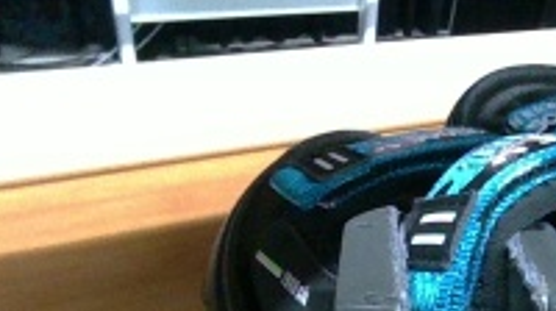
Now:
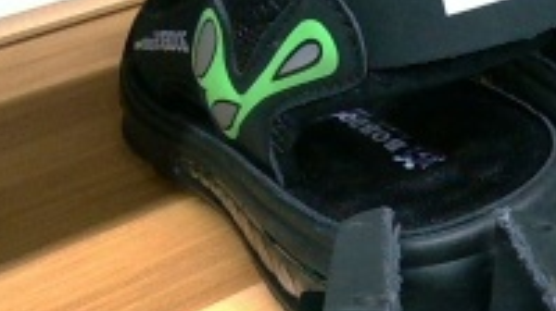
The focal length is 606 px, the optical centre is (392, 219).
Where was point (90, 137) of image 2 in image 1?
[142, 308]
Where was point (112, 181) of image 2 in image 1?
out of view
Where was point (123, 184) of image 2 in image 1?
out of view
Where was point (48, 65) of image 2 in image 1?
[106, 211]
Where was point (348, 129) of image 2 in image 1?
out of view
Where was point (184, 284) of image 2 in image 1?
out of view
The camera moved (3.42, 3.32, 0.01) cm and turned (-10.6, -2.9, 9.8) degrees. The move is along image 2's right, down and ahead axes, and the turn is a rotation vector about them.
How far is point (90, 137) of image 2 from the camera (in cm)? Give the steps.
Same point in image 1: (142, 308)
Lens distortion: small
Corrected for the turn = (142, 308) rotated by (10.6, 2.9, -9.8) degrees = (189, 232)
Parallax in x = 189 − 90 = 99 px
Pixels from centre = 189 − 392 = -203 px
Depth = (focal length × move right − pixels from centre × move ahead) / parallax = (606 × 3.42 − (-203) × 0.01) / 99 = (2072.52 − (-2.03)) / 99 = 2074.55 / 99 = 21.0 cm
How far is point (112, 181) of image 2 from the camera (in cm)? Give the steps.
Same point in image 1: out of view, so can't triangulate
Depth ≈ 19.0 cm
